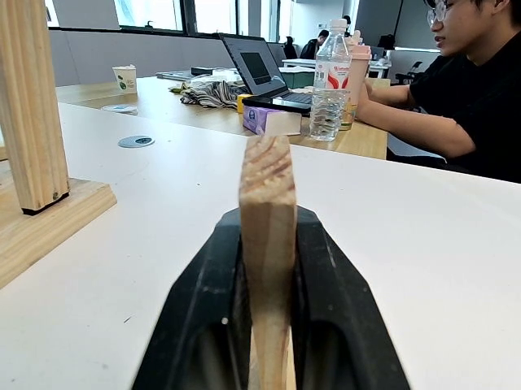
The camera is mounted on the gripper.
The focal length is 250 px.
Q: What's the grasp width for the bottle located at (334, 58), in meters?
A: 0.063 meters.
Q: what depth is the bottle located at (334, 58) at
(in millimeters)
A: 470 millimeters.
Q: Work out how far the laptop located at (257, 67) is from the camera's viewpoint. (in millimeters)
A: 836 millimeters.
